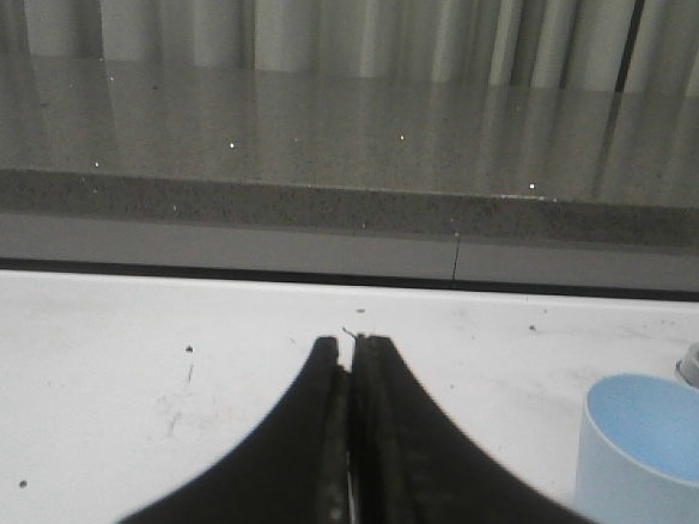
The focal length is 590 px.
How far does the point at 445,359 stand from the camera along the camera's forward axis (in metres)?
0.454

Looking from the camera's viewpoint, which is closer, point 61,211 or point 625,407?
point 625,407

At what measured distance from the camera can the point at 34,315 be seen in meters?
0.480

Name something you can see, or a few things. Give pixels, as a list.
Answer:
- cup (655, 463)

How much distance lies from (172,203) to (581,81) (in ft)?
2.943

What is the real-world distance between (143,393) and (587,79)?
1021 millimetres

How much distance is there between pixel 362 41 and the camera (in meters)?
1.081

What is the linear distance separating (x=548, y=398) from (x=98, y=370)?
0.318m

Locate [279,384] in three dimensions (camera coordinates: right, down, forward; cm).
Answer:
(-4.9, 8.6, 41.6)

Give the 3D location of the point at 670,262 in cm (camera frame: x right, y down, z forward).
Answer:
(29.8, 0.0, 54.6)

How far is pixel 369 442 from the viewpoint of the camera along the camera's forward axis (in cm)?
9.2

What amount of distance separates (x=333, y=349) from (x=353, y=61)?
1.070 metres

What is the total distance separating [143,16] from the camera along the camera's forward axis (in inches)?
42.85

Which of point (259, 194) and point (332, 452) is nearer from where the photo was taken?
point (332, 452)

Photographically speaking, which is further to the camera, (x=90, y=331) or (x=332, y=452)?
(x=90, y=331)

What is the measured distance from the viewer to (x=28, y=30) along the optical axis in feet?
3.539

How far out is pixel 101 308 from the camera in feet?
1.622

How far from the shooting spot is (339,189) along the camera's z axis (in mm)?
514
